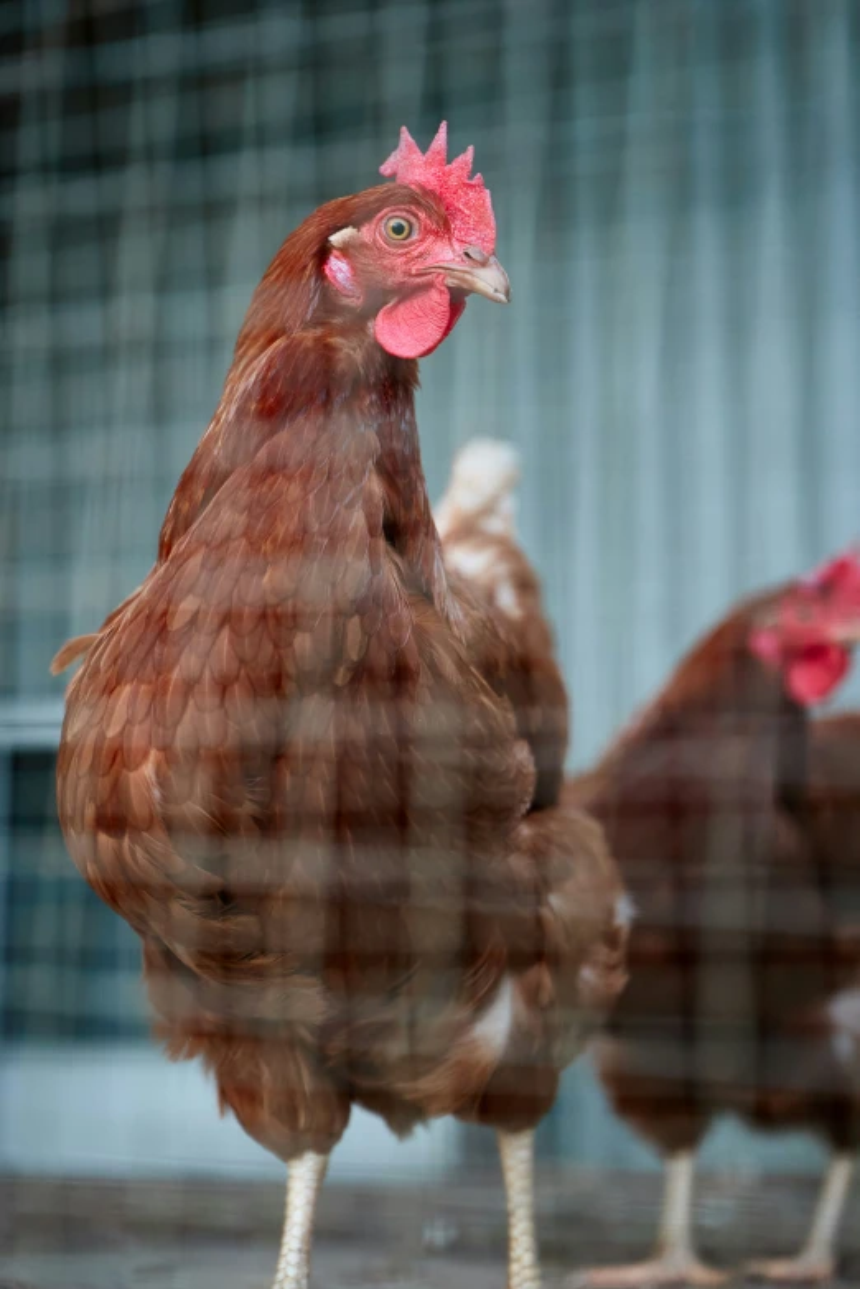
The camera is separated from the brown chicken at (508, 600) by 28.2 in.
